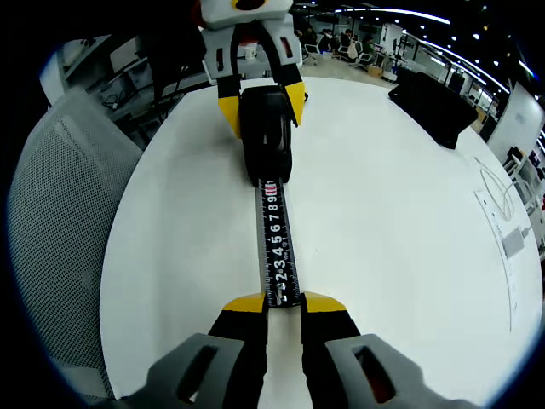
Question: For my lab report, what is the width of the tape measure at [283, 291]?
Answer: 0.9 inches

